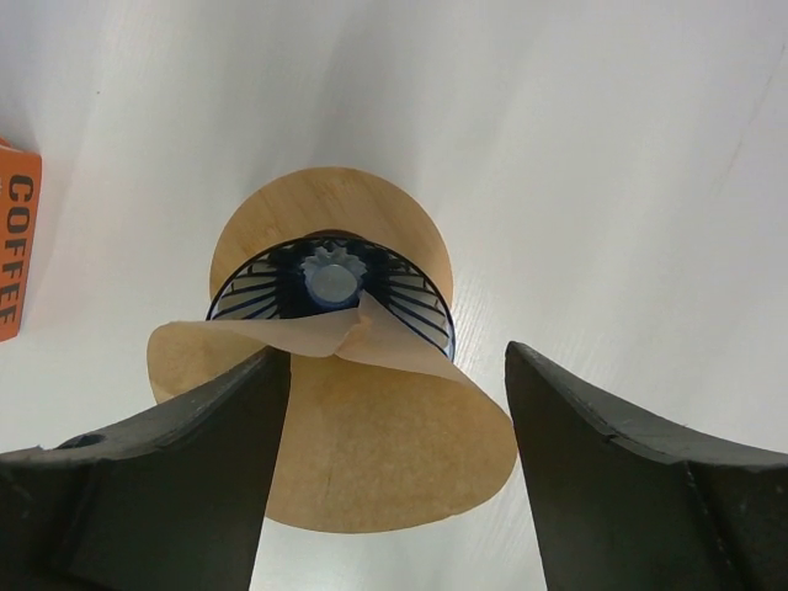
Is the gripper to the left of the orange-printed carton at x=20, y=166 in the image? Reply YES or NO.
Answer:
NO
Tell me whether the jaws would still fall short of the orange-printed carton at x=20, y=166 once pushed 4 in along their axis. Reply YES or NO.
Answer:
YES
